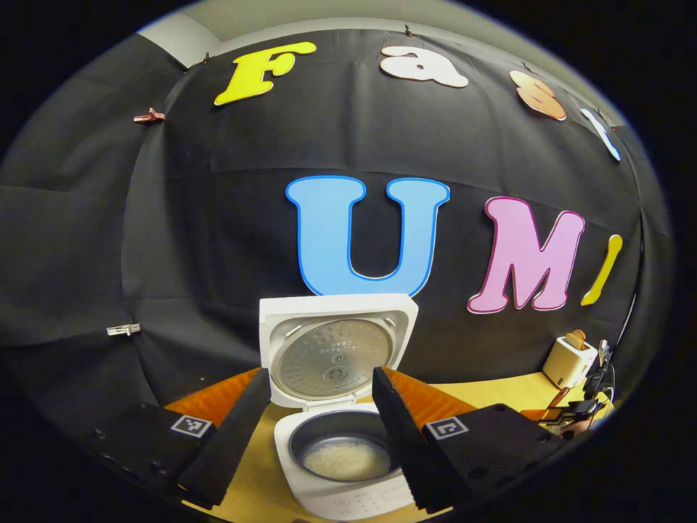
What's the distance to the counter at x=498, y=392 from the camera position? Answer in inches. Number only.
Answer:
20
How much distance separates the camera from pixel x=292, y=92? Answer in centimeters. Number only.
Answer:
42
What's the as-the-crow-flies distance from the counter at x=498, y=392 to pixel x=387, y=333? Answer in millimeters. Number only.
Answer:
577
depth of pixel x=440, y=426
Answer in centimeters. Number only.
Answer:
6
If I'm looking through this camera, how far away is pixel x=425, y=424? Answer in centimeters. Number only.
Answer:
7
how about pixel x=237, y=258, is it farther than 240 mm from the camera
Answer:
yes
